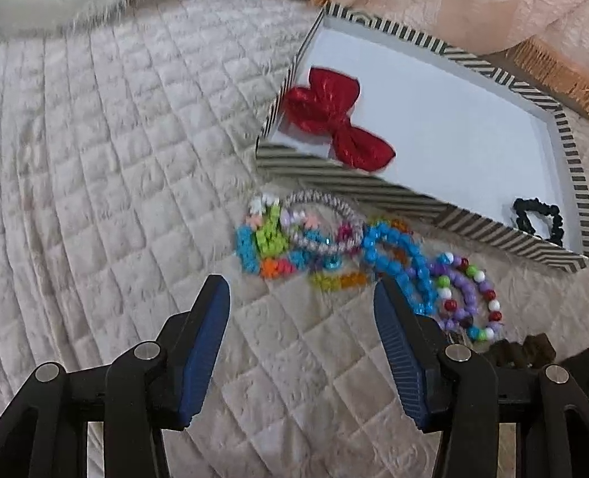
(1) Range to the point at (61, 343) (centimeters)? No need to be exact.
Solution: I'd estimate 19 cm.
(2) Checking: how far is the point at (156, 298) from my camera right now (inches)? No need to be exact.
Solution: It's about 8 in away.
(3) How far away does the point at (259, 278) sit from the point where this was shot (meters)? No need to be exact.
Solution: 0.23 m, roughly.
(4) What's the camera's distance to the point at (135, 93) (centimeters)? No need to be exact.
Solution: Maybe 28 cm.
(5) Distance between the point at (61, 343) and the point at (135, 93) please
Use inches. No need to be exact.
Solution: It's about 9 in.
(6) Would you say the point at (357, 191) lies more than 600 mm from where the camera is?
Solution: nope
